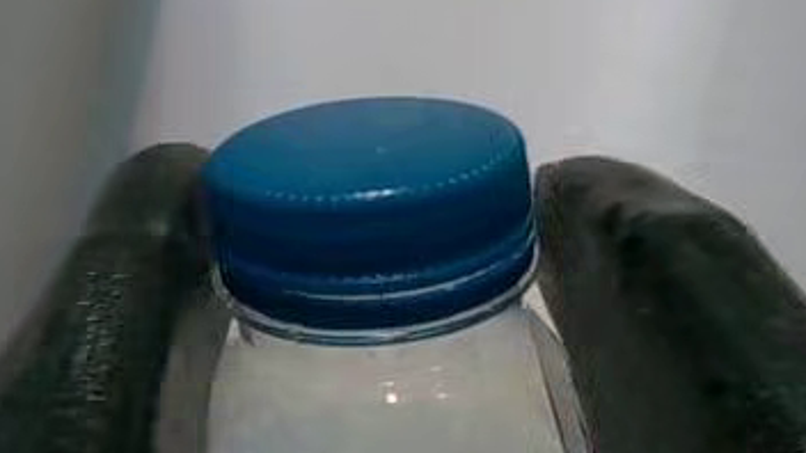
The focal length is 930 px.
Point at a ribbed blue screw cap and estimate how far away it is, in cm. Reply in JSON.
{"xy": [365, 216], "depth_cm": 7.4}
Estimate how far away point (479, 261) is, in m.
0.077
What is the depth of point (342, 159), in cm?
8.2
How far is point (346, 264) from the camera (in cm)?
7.5
